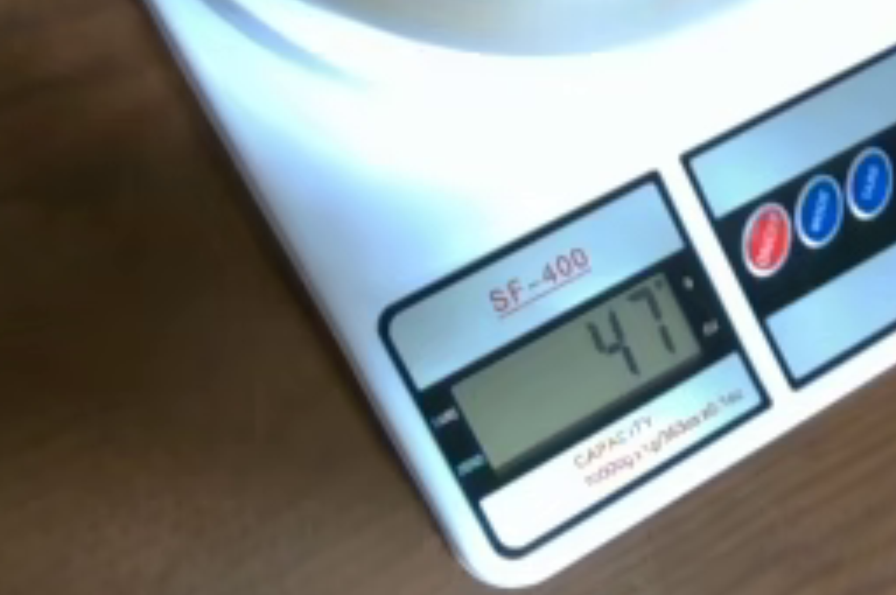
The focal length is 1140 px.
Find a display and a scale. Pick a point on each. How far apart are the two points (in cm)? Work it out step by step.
Display: pixel (624, 341), depth ≈ 23.1 cm
Scale: pixel (631, 243), depth ≈ 23.2 cm
Offset in the image plane ≈ 2.0 cm
Depth offset = 23.2 − 23.1 = 0.1 cm
Total distance = √(offset in the image plane² + depth offset²) = √(2.0² + 0.1²) = 2.0 cm
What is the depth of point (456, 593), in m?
0.235
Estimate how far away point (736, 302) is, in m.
0.239
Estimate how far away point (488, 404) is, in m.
0.222
